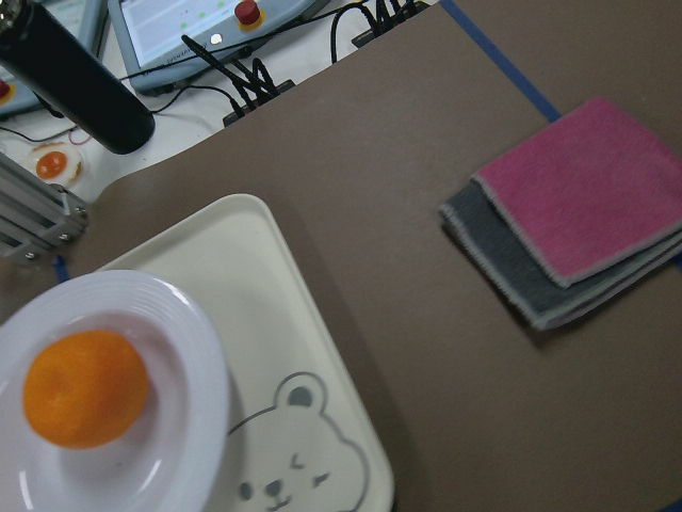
Input: Which one is farther, camera-wise: the point at (264, 113) or the point at (523, 354)?
Output: point at (264, 113)
Input: What's the range from the camera to the point at (380, 303)? Give it in centimetres. Digits only.
Output: 33.6
Input: Would you say the point at (485, 185) sits under 60 centimetres away from the camera?
Output: Yes
Input: Is the camera more than 110 centimetres away from the point at (92, 65)?
Output: No
